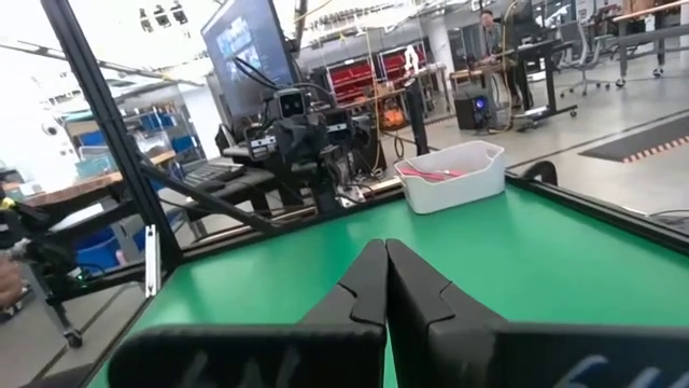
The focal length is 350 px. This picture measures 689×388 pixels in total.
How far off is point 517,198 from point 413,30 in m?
4.703

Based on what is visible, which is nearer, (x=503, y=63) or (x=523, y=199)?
(x=523, y=199)

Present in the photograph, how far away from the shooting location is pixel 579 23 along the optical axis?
4.560m

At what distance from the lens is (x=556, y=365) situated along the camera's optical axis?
0.035 meters

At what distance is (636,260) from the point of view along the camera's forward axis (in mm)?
390

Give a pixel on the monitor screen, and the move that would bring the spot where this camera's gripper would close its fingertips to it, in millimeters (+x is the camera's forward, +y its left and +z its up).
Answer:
(245,44), offset (1236, 413, 602)

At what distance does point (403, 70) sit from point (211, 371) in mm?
5060

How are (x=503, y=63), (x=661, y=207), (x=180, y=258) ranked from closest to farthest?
1. (x=180, y=258)
2. (x=661, y=207)
3. (x=503, y=63)

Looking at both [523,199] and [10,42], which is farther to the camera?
[10,42]

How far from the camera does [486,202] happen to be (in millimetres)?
654

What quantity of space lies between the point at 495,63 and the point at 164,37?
13.447ft

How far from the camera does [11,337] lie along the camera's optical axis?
2.343 m

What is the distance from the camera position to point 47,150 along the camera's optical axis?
3078 millimetres

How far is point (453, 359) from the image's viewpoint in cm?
5.1

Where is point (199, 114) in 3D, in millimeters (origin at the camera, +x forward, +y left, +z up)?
(4372, 1888, 1014)

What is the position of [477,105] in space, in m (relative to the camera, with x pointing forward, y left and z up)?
(4.737, -1.737, 1.228)

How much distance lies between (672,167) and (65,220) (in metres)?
3.356

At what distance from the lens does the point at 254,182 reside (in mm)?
1272
